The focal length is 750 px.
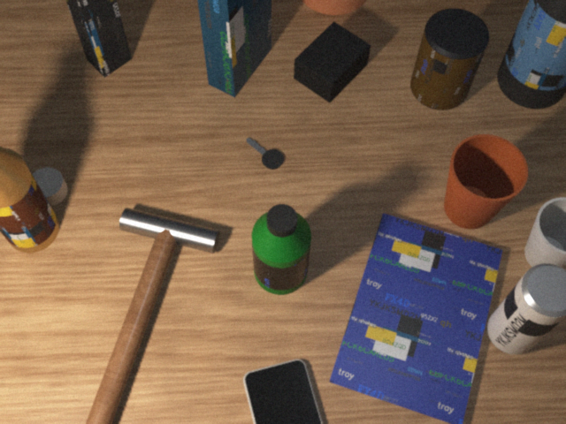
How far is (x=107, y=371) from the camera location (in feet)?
2.51

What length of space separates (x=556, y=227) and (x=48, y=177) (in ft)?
1.91

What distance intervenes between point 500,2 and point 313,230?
0.43 meters

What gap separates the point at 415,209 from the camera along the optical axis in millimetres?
878

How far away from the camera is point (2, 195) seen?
731 millimetres

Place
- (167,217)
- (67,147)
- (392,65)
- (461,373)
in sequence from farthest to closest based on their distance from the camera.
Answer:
(392,65) > (67,147) > (167,217) > (461,373)

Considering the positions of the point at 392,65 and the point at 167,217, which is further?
the point at 392,65

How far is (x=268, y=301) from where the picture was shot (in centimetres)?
82.5

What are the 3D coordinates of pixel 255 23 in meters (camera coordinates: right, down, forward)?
(-0.033, -0.223, 0.887)

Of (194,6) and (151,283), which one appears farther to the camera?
(194,6)

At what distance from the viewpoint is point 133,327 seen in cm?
78.4

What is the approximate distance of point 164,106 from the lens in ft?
3.08

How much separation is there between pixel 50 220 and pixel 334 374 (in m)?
0.35

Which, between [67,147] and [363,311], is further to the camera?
[67,147]

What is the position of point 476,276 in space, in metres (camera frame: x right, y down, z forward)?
(0.214, 0.072, 0.831)

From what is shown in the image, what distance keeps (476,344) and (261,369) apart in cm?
23.0

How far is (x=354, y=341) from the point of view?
31.37 inches

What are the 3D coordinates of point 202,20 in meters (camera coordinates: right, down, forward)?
(-0.091, -0.215, 0.843)

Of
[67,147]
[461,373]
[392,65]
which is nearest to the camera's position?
[461,373]

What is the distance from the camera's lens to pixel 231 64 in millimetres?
886

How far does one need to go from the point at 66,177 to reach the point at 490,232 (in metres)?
0.50

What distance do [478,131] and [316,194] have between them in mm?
222

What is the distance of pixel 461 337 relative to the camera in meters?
0.80
